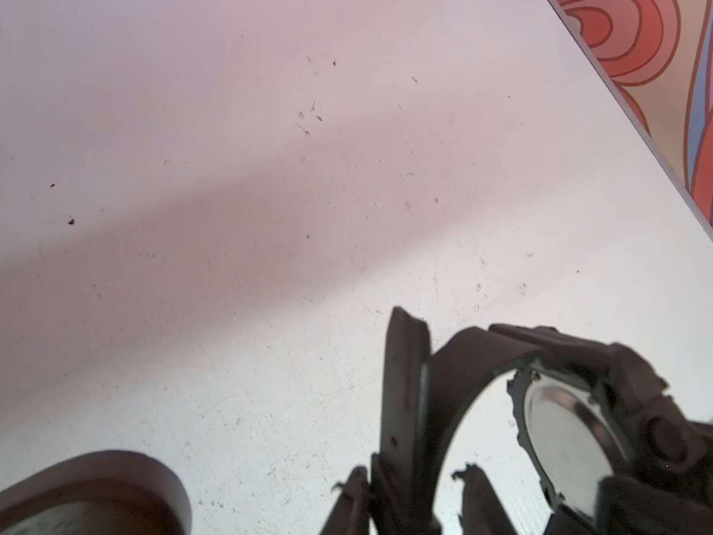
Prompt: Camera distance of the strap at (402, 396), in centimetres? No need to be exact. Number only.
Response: 8

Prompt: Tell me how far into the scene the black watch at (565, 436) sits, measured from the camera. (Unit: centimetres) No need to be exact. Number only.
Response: 10

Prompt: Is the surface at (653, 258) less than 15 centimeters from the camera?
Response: No.

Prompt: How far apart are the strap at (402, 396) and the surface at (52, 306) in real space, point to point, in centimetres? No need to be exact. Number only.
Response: 26

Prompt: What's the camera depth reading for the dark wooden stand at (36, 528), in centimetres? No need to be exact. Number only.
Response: 10

